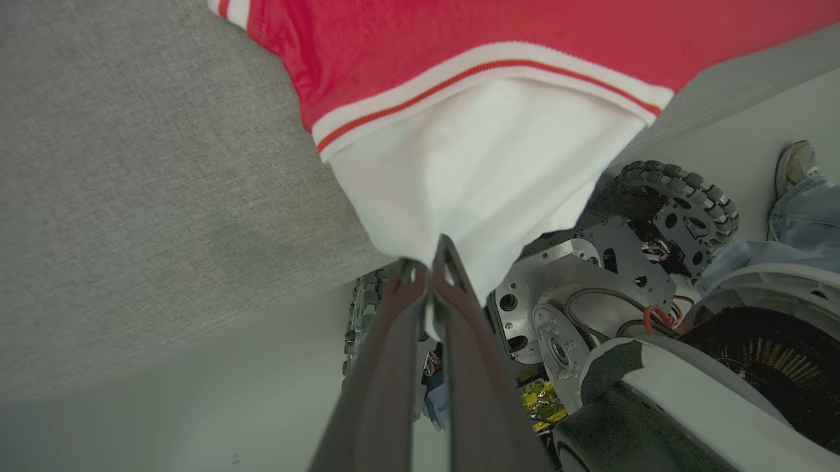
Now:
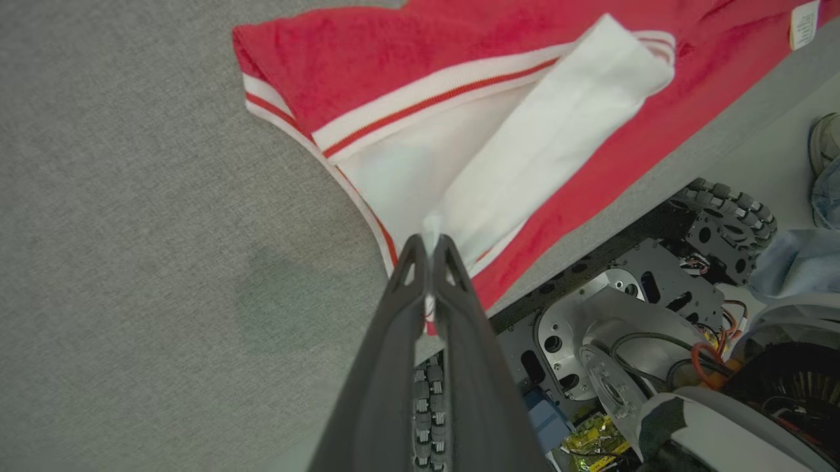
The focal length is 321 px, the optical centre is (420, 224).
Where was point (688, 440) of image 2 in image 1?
[641, 381]
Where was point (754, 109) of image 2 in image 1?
[759, 63]
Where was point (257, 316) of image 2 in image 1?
[193, 149]
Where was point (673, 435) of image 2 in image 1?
[626, 376]
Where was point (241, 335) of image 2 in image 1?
[171, 170]
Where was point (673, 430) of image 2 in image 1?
[627, 371]
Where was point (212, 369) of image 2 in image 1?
[132, 205]
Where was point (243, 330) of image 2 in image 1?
[175, 163]
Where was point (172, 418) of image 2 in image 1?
[77, 257]
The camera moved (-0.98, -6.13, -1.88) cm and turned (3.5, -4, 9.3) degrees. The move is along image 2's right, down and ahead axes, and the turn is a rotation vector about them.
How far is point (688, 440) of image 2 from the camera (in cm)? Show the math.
Match in image 1: (641, 381)
Lens distortion: too large to triangulate
Depth by eye ≈ 22.4 cm
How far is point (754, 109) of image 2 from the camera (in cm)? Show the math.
Match in image 1: (759, 63)
Lens distortion: too large to triangulate
Depth by eye ≈ 24.4 cm
